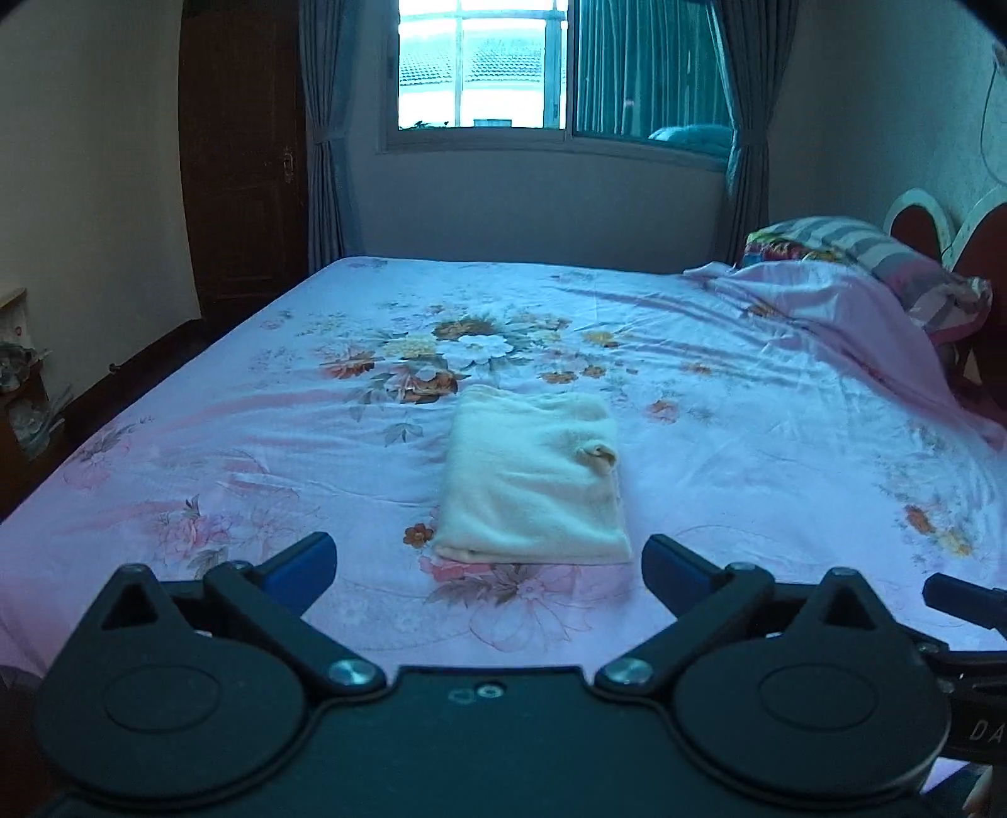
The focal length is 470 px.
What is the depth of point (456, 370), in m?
0.76
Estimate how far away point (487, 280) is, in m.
1.23
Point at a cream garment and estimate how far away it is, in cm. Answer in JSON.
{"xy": [534, 481], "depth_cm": 47.2}
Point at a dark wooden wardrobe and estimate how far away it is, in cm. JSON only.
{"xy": [246, 157], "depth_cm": 188.8}
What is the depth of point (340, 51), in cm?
149.7
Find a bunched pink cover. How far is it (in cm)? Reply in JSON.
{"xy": [868, 283], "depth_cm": 77.9}
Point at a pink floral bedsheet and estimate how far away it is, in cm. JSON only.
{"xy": [755, 409], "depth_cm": 65.5}
